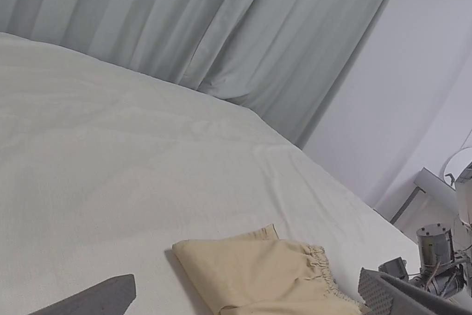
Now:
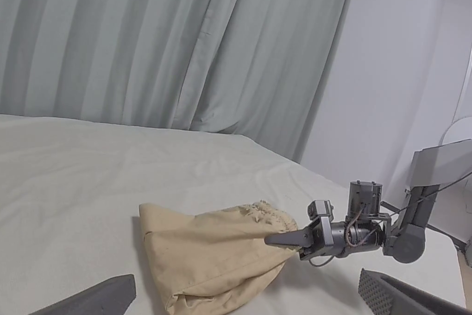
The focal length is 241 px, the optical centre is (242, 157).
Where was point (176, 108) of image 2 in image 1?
[188, 65]
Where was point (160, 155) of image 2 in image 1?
[160, 104]
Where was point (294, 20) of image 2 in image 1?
[328, 5]
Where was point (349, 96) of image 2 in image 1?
[365, 96]
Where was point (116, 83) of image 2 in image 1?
[132, 25]
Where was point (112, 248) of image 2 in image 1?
[80, 180]
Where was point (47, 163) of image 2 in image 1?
[39, 84]
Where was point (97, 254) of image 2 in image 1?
[60, 181]
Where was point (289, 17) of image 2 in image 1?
[324, 1]
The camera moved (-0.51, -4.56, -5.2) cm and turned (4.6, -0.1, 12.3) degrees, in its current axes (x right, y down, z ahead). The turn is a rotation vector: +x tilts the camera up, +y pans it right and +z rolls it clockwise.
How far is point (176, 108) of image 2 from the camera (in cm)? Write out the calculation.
Same point in image 1: (188, 65)
Lens distortion: too large to triangulate
Depth by eye ≈ 130.9 cm
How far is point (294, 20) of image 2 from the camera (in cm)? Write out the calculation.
Same point in image 1: (328, 5)
Lens distortion: too large to triangulate
Depth by eye ≈ 160.1 cm
